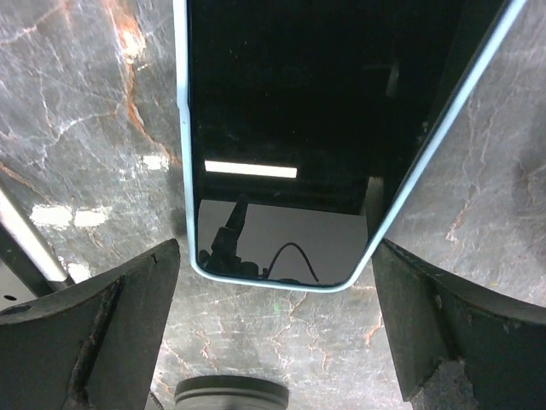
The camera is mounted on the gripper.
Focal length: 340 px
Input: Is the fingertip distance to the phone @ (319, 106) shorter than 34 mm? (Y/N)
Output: N
